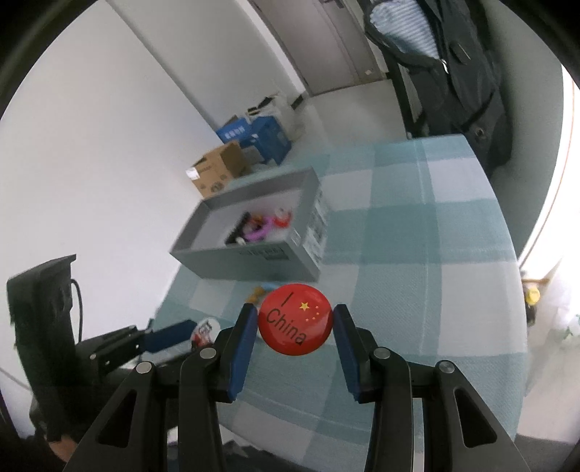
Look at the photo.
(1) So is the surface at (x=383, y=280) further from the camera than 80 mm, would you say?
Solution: yes
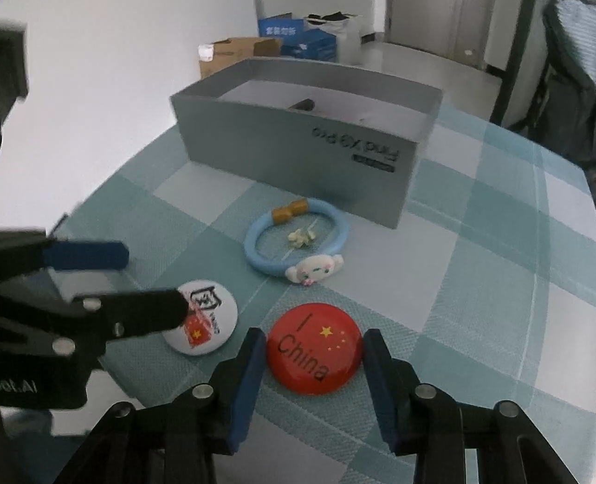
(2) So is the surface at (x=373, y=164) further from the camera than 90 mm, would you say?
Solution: yes
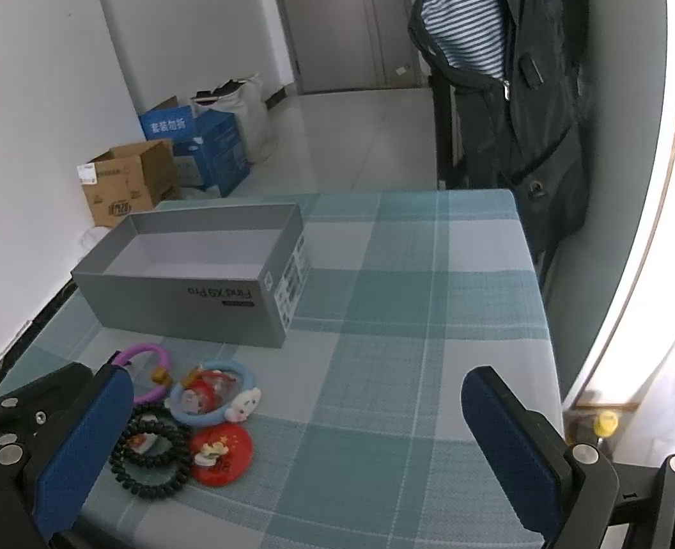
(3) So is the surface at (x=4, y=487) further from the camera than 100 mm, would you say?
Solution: no
